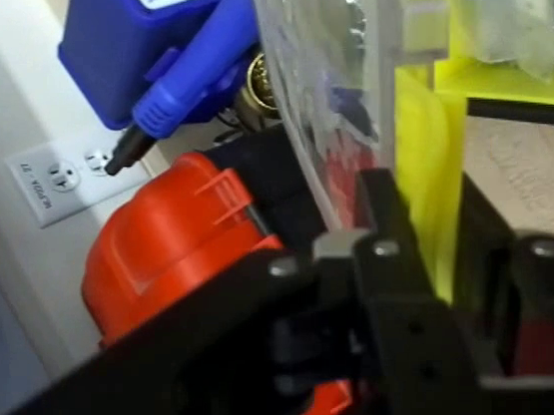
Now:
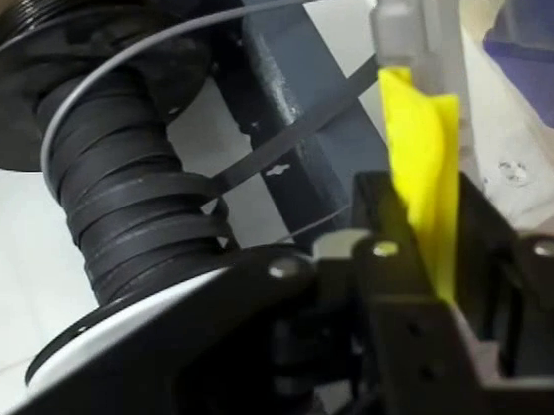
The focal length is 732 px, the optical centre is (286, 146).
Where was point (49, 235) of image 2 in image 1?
out of view
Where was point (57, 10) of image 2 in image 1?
out of view
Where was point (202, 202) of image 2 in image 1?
out of view
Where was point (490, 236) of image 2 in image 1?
on the gripper
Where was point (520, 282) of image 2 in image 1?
on the gripper
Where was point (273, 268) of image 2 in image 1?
on the gripper
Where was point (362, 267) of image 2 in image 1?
on the gripper
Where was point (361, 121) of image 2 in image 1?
out of view
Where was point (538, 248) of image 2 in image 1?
on the gripper
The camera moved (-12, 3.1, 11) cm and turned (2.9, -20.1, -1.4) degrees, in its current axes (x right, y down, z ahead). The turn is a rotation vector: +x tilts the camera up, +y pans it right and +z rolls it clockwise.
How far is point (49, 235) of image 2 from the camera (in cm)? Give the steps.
Same point in image 1: out of view, so can't triangulate
Depth ≈ 54.2 cm
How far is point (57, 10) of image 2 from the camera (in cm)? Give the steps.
Same point in image 1: out of view, so can't triangulate
Depth ≈ 42.1 cm
